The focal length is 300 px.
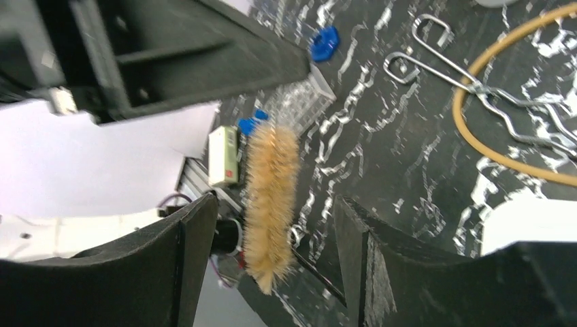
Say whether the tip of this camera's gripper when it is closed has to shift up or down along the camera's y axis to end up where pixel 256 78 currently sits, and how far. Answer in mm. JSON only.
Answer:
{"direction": "up", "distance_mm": 57}

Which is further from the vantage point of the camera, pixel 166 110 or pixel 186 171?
pixel 186 171

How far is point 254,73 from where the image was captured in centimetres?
13.2

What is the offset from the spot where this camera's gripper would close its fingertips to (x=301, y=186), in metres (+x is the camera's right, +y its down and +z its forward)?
(0.027, 0.012, 0.298)

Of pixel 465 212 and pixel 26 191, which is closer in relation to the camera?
pixel 465 212

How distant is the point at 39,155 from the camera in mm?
581

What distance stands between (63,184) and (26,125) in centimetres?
13.9

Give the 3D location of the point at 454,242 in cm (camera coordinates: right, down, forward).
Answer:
(16.0, 7.3, 28.2)

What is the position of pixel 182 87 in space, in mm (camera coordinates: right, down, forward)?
(-48, -36, 133)

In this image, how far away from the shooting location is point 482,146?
0.28 m

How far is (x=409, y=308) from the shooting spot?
61 millimetres

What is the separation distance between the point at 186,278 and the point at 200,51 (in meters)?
0.09

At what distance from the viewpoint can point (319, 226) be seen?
1.342 ft

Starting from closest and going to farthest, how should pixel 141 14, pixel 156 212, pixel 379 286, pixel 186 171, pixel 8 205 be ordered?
pixel 379 286, pixel 141 14, pixel 156 212, pixel 8 205, pixel 186 171

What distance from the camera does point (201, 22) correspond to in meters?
0.13

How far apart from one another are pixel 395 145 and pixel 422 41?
12.3 cm

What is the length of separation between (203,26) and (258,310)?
1.491ft

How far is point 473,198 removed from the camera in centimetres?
27.6

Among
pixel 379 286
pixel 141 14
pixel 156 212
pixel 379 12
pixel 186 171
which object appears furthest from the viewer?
pixel 186 171

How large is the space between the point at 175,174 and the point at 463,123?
674 mm

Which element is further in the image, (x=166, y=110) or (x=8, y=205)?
(x=8, y=205)

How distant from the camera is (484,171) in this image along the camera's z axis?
27.4 centimetres

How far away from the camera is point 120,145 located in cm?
66.3

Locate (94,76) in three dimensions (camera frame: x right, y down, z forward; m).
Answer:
(-0.083, -0.039, 0.125)

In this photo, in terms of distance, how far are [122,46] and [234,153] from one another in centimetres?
46.8

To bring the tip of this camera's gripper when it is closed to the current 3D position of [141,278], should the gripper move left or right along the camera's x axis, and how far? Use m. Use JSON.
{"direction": "left", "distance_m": 0.029}

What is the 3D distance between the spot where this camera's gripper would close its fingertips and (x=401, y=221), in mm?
224
